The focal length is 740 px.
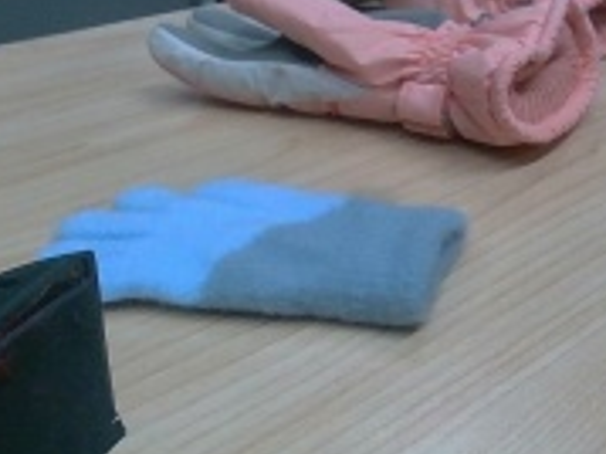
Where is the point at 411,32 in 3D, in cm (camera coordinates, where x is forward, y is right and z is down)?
(32.6, 4.9, -8.6)

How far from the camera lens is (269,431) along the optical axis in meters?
0.180

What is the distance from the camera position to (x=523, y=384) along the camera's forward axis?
0.186 metres

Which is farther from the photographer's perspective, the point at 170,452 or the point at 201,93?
the point at 201,93

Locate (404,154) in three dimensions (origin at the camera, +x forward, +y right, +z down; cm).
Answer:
(31.4, 4.4, -3.1)

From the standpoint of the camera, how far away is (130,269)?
235 millimetres

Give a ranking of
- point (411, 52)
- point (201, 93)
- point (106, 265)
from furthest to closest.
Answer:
1. point (201, 93)
2. point (411, 52)
3. point (106, 265)

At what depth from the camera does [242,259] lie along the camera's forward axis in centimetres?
22.9

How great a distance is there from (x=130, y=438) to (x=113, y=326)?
4.8 centimetres

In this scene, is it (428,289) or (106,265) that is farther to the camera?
(106,265)

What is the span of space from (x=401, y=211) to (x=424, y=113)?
3.16 inches

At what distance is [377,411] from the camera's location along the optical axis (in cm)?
18.2

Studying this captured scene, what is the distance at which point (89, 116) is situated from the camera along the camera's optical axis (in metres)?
0.376

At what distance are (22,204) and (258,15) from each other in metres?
0.133

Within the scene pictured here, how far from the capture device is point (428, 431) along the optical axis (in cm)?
17.5

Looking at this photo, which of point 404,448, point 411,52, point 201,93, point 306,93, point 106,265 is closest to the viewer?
point 404,448

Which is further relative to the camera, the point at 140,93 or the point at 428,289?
the point at 140,93

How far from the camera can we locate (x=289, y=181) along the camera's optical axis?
29.8cm

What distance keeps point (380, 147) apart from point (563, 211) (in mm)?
89

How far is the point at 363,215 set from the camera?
243 millimetres

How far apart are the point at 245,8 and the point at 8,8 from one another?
137.2cm

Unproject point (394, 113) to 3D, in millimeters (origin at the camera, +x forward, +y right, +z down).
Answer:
(322, 41, -49)

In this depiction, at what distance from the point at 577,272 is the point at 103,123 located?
0.776 feet
